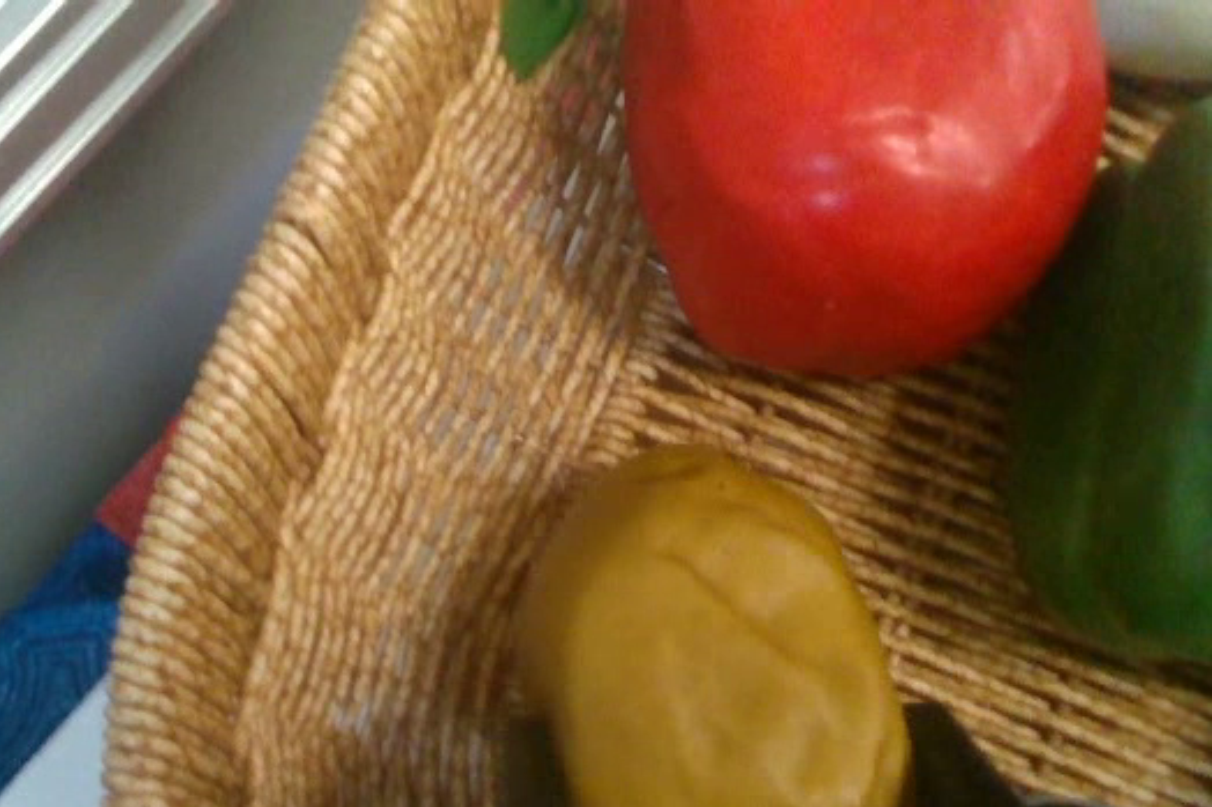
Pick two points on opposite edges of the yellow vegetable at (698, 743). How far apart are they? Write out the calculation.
Real size ≈ 4.2 cm
Endpoints: (563, 782), (892, 688)
Apparent size = √((892 - 563)² + (782 - 688)²) = 342 px
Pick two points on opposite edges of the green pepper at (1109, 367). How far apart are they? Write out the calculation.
Real size ≈ 7.1 cm
Endpoints: (1109, 172), (1109, 650)
Apparent size = 650 - 172 = 478 px
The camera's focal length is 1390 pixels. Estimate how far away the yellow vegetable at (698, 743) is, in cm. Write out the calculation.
Depth = focal length · real size / apparent size = 1390 · 4.2 / 342 = 17.1 cm
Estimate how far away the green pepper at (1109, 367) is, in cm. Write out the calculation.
Depth = focal length · real size / apparent size = 1390 · 7.1 / 478 = 20.6 cm
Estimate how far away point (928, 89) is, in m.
0.191
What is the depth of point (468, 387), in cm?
23.9
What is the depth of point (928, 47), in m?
0.191
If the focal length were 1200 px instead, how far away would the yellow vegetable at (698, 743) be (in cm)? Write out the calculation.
Depth = focal length · real size / apparent size = 1200 · 4.2 / 342 = 14.7 cm
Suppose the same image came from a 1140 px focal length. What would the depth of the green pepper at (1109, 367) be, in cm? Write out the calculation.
Depth = focal length · real size / apparent size = 1140 · 7.1 / 478 = 16.9 cm
